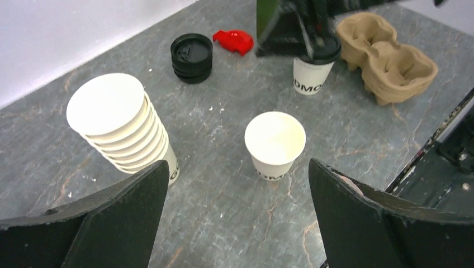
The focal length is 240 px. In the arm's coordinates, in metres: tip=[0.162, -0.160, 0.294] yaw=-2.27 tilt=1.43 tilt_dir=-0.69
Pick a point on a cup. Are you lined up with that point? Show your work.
Cup: at (275, 134)
Going straight down, the gripper lands at: (251, 236)
Error right in the image ≈ 0.044 m
Error up in the image ≈ 0.137 m
Image right, in the arm's axes = (cos(yaw), sin(yaw)) = (cos(-2.27), sin(-2.27)) = (-0.644, -0.765)
Image up, in the arm's axes = (-sin(yaw), cos(yaw)) = (0.765, -0.644)
Move = error right * image right + error up * image up = 0.044 * (-0.644, -0.765) + 0.137 * (0.765, -0.644) = (0.076, -0.122) m
Target = tip + move = (0.162, -0.160) + (0.076, -0.122) = (0.238, -0.282) m
Distance to move = sqrt(0.076^2 + (-0.122)^2) = 0.144 m
Lined up (within 0.02 m)? 0.144 >= 0.02, so no
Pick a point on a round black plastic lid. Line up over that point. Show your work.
Round black plastic lid: at (326, 54)
Going straight down, the gripper lands at: (251, 236)
Error right in the image ≈ 0.144 m
Error up in the image ≈ 0.278 m
Image right, in the arm's axes = (cos(yaw), sin(yaw)) = (cos(-2.27), sin(-2.27)) = (-0.644, -0.765)
Image up, in the arm's axes = (-sin(yaw), cos(yaw)) = (0.765, -0.644)
Move = error right * image right + error up * image up = 0.144 * (-0.644, -0.765) + 0.278 * (0.765, -0.644) = (0.120, -0.289) m
Target = tip + move = (0.162, -0.160) + (0.120, -0.289) = (0.282, -0.449) m
Distance to move = sqrt(0.120^2 + (-0.289)^2) = 0.313 m
Already lined up (within 0.02 m)? 0.313 >= 0.02, so no
